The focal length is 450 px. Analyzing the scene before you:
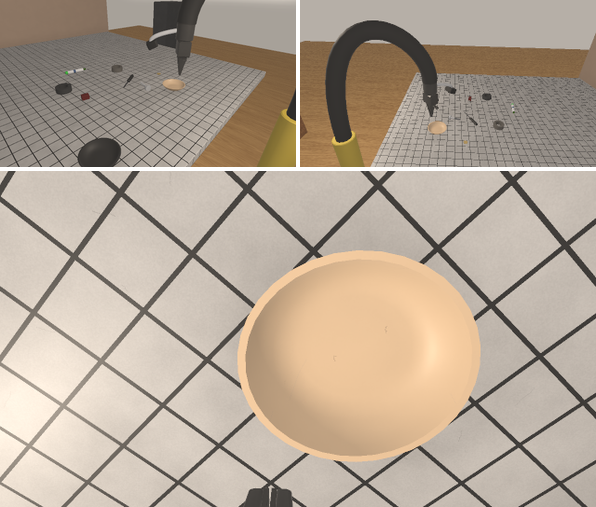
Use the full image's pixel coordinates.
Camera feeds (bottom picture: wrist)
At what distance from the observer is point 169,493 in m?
0.227

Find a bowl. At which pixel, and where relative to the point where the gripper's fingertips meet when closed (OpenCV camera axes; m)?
[359,356], offset (0.032, -0.037, 0.055)

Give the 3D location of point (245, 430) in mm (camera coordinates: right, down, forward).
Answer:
(-24, 41, 207)

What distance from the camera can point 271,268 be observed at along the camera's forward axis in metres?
0.173

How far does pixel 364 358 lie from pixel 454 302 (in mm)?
44

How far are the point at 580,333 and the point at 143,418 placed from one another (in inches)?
7.39

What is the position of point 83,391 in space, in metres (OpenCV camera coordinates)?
(-0.094, 0.023, 0.201)

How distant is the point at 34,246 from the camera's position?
172mm

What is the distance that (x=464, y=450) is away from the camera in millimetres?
208

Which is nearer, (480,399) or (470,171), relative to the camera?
(470,171)

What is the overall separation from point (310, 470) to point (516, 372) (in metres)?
0.102

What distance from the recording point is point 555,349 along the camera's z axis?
0.183 metres

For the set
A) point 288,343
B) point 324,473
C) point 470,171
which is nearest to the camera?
point 470,171

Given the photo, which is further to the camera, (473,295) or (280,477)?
(280,477)

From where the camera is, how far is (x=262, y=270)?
173mm

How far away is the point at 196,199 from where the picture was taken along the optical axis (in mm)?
162

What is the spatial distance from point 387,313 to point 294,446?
0.065 metres

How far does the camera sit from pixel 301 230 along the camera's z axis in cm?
16.6
